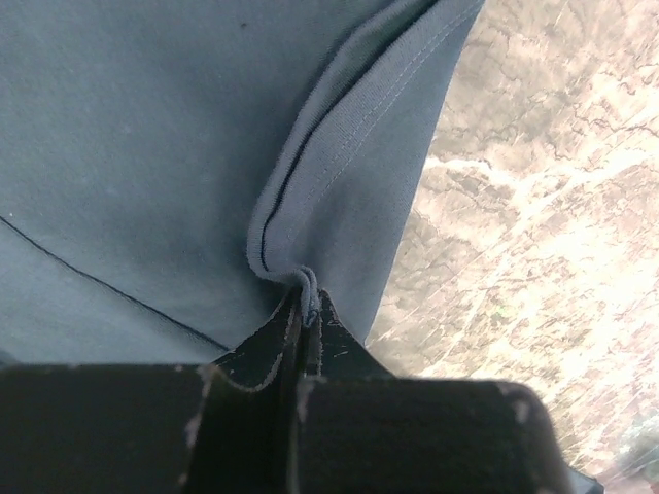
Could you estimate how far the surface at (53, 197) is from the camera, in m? 0.121
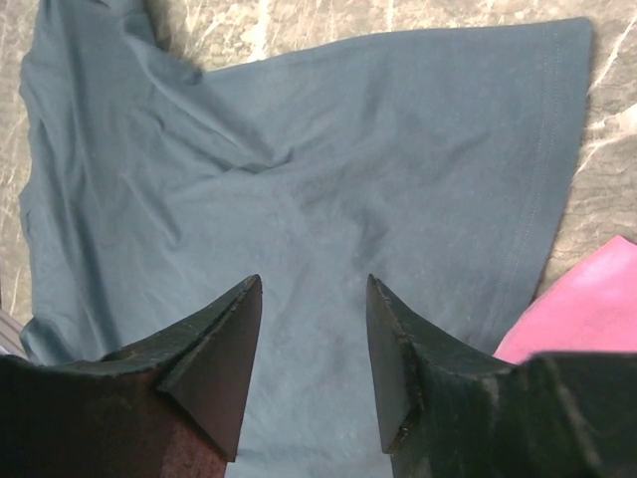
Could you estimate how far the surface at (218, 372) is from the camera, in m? 0.094
